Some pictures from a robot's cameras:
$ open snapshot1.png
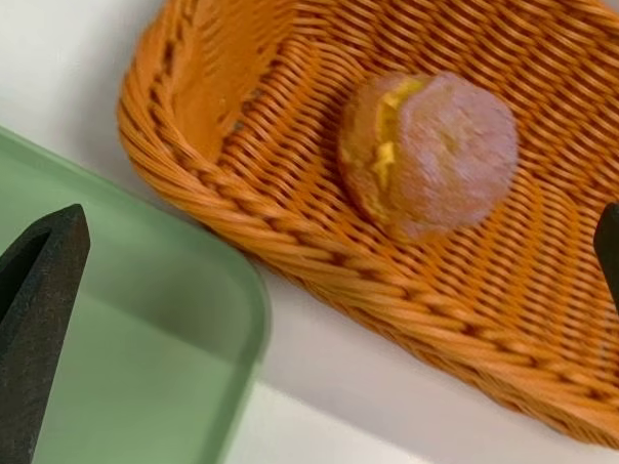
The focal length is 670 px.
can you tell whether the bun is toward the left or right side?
right
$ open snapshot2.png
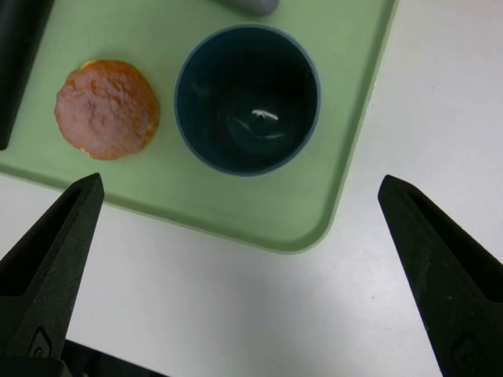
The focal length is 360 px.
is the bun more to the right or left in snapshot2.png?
left
